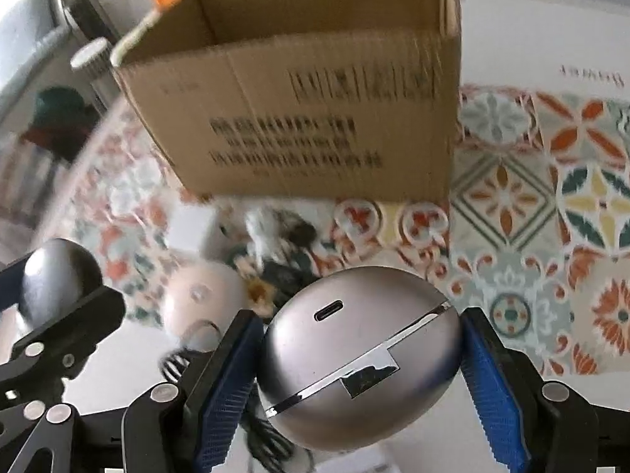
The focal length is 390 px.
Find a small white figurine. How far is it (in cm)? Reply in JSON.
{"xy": [264, 225], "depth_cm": 28.1}
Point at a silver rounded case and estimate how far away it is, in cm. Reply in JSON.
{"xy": [361, 350], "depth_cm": 9.4}
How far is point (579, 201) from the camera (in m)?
0.288
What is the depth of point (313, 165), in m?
0.272
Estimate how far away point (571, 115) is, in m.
0.344
